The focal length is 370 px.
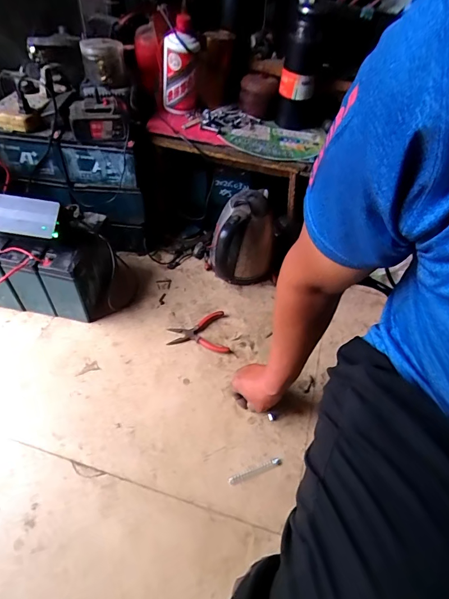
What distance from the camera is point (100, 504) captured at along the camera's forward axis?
621 mm

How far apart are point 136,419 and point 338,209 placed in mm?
583

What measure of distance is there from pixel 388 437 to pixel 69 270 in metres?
0.632

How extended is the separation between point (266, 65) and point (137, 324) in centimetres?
71.9

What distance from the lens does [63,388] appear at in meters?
0.741

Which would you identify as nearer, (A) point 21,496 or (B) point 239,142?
(A) point 21,496

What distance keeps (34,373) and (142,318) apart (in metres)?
0.251

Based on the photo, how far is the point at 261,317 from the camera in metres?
0.898

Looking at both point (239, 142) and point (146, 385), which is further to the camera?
point (239, 142)

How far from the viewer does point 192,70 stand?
33.68 inches

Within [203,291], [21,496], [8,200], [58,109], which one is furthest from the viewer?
[203,291]

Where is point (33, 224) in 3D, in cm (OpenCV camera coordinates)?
(-36.3, -14.2, 70.3)

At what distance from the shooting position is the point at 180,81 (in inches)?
34.02

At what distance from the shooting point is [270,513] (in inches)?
24.99

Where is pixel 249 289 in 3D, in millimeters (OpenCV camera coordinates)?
(64, -26, 949)

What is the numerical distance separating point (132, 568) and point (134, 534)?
1.80 inches

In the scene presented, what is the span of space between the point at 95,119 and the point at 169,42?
26.8 centimetres

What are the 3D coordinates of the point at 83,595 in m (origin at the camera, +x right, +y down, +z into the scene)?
(-0.208, 0.436, 0.544)

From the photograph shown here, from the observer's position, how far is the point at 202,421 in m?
0.726

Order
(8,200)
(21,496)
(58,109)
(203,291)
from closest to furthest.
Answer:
(21,496) < (8,200) < (58,109) < (203,291)

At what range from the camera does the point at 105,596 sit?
0.545 metres

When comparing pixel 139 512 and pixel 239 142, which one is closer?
pixel 139 512

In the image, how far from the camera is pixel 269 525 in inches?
24.54
